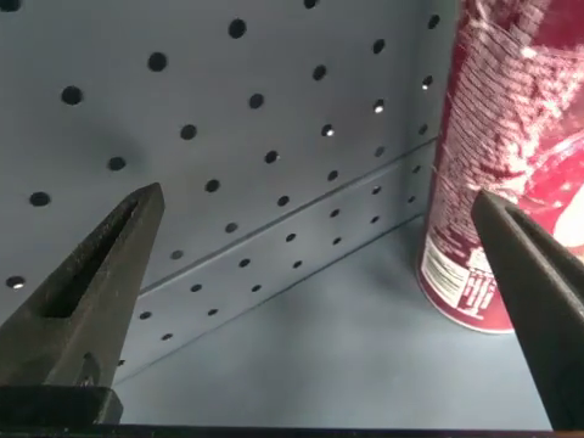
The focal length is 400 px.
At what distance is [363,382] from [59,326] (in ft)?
0.482

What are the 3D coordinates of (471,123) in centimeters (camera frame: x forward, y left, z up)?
(13.5, -6.1, 3.2)

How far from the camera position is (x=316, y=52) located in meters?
0.131

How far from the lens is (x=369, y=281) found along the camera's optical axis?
21.9cm

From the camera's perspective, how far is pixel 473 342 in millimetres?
194

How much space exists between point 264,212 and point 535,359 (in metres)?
0.109

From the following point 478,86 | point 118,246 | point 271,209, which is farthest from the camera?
point 271,209

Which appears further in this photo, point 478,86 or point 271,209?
point 271,209

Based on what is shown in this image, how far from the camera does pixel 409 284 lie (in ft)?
0.708

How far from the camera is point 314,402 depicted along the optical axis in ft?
0.598

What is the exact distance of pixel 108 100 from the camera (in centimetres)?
10.7

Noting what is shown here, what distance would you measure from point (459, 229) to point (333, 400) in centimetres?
9.5

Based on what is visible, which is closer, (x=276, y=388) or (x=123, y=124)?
(x=123, y=124)

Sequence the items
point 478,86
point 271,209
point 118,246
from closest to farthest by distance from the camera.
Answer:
point 118,246
point 478,86
point 271,209

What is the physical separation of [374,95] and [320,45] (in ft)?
0.118

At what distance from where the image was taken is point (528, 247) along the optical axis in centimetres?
9.8

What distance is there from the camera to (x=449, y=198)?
161 millimetres

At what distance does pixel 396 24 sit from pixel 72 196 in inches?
4.79

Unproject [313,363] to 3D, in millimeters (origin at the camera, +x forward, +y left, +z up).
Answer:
(194, -10, -71)

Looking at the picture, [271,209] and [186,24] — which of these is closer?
[186,24]

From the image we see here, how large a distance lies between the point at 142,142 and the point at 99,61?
0.089 ft

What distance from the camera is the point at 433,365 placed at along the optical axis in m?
0.188

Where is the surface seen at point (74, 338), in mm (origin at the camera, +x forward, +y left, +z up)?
(75, 42, -23)
